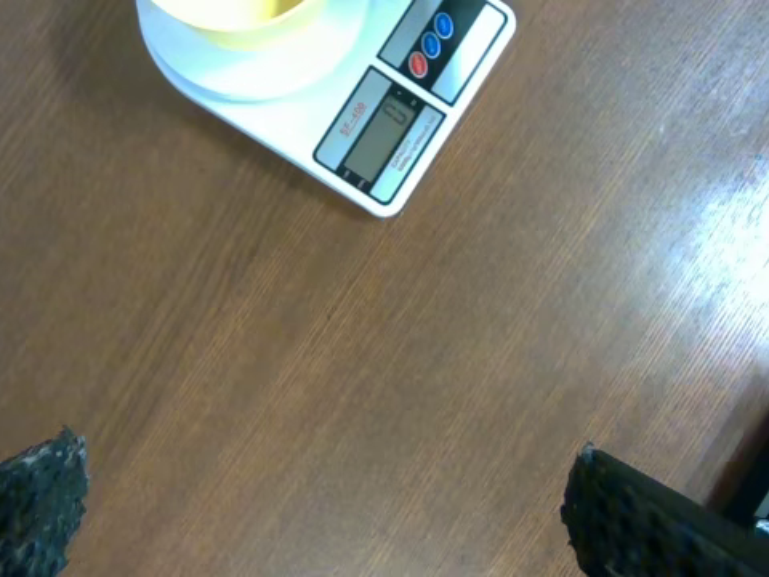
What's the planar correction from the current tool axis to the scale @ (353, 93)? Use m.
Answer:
Right by 0.012 meters, up by 0.040 meters.
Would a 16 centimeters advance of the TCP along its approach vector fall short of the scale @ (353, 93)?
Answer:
Yes.
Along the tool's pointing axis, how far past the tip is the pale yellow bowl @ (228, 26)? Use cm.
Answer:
24.8 centimeters.
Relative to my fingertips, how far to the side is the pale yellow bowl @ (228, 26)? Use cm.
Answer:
Left by 5.8 centimeters.
